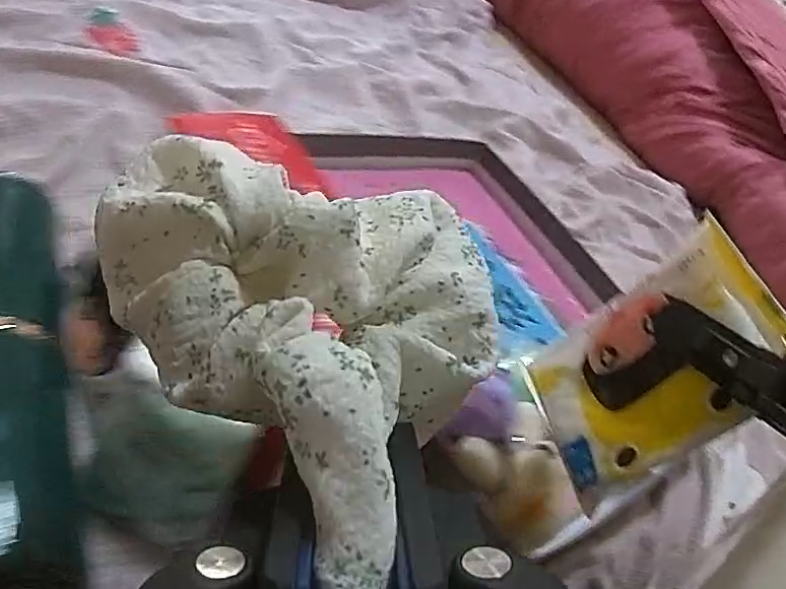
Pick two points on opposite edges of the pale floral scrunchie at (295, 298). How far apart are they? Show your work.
Actual size ≈ 5.8 cm
Opposite edges: (223, 418), (471, 243)
Size in pixels = √((471 − 223)² + (418 − 243)²) = 304 px
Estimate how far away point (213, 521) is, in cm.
22.7
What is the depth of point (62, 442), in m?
0.203
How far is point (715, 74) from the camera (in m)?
0.694
